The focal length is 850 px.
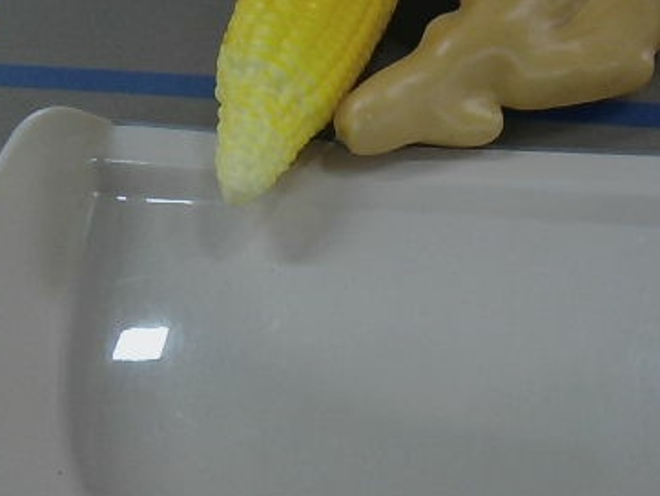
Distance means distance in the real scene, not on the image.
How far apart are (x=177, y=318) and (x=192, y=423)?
33mm

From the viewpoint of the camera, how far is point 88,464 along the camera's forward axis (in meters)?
0.221

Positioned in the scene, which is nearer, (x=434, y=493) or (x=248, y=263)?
(x=434, y=493)

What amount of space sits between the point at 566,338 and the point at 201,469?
0.102 metres

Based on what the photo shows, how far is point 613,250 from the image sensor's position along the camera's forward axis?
23.5 cm

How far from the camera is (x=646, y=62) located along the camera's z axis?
25.3 centimetres

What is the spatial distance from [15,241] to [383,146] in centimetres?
10.5

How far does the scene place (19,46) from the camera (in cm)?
31.5

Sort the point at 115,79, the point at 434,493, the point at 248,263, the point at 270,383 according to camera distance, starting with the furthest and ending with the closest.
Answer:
the point at 115,79 > the point at 248,263 > the point at 270,383 > the point at 434,493

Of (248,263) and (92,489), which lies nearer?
(92,489)

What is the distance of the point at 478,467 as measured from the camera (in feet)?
0.678

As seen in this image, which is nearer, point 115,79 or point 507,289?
point 507,289

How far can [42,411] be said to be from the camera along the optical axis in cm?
22.5

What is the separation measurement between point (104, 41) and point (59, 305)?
0.365 feet

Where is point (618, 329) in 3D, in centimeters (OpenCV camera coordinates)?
(7.7, 2.2, 22.2)

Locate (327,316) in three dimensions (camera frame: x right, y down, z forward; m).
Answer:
(-0.001, 0.019, 0.236)

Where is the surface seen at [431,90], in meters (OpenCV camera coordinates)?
(0.029, -0.046, 0.248)

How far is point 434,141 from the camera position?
0.827 ft

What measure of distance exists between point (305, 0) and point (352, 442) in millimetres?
124

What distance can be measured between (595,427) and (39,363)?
14.7cm

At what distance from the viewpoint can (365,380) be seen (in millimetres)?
224

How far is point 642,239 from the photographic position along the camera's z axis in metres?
0.235

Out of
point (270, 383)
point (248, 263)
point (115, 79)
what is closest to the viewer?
point (270, 383)
